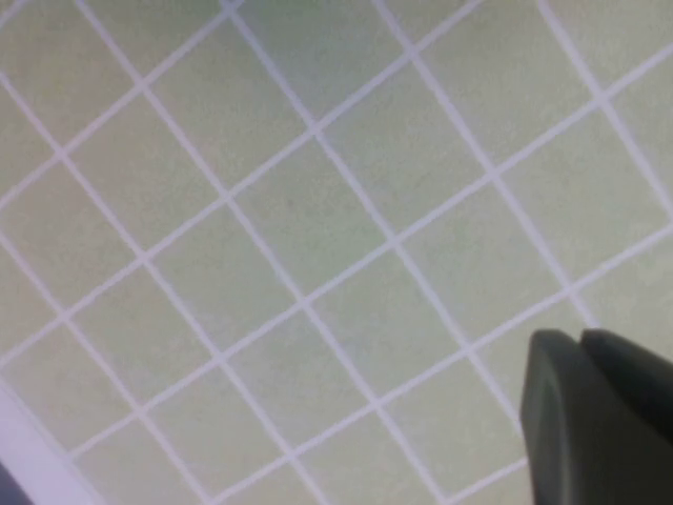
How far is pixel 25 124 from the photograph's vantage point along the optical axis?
233 millimetres

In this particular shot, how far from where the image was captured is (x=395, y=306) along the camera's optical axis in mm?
233

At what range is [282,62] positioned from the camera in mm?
219

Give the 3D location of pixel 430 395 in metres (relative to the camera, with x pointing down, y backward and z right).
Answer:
(0.048, -0.239, 0.036)

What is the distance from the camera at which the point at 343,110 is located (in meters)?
0.22

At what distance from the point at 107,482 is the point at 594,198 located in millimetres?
218

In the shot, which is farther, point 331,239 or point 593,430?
point 331,239

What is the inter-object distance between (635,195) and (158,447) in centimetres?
20.1

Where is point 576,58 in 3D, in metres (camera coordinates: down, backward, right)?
(-0.068, -0.209, 0.079)

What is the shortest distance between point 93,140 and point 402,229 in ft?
0.38

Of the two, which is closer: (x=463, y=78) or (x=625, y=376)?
(x=625, y=376)

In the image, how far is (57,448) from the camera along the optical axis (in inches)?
10.39

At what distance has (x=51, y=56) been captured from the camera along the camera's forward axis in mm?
227

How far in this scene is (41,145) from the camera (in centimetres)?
23.4

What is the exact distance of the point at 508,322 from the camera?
229 mm

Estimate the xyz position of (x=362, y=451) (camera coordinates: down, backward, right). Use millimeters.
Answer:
(72, -247, 11)

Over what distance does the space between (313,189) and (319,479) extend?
4.48 inches

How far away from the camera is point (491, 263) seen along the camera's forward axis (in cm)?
22.5

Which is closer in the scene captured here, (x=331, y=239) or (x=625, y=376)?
(x=625, y=376)

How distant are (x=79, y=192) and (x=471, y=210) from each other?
0.14 meters

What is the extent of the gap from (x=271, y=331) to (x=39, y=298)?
0.09 metres
